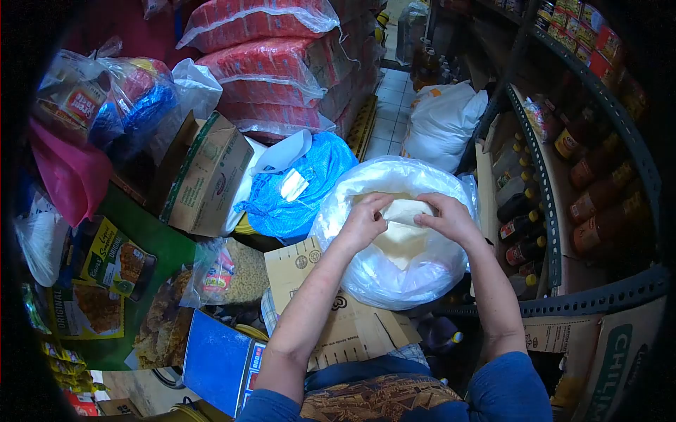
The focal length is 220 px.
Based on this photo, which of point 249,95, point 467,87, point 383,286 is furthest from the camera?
point 467,87

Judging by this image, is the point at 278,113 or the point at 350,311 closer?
the point at 350,311

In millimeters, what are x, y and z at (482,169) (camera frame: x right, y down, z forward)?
(504, -178, 676)

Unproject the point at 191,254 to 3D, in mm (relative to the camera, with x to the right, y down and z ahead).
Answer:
(-448, 104, 502)

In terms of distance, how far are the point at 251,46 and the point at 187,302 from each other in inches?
29.85

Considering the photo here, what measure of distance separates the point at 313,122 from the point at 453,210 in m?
0.486

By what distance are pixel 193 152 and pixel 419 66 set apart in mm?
1619

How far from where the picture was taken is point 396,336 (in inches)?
15.76

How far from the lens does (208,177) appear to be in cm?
50.0

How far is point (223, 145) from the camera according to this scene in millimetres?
508

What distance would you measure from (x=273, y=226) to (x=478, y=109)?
89.7cm

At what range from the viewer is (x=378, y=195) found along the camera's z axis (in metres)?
0.410

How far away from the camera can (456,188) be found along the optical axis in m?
0.450

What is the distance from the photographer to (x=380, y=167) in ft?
1.551

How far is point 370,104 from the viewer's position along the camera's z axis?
110.7cm

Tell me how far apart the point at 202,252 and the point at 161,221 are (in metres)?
0.173

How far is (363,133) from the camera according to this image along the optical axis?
1015mm

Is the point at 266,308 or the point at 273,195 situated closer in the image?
the point at 266,308

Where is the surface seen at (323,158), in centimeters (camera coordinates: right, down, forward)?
(-6.8, -17.2, 60.9)

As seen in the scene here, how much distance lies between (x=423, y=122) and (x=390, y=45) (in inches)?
59.40

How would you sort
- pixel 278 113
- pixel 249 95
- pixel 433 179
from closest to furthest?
pixel 433 179 → pixel 249 95 → pixel 278 113

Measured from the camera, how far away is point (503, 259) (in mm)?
578

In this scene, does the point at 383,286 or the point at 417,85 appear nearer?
the point at 383,286
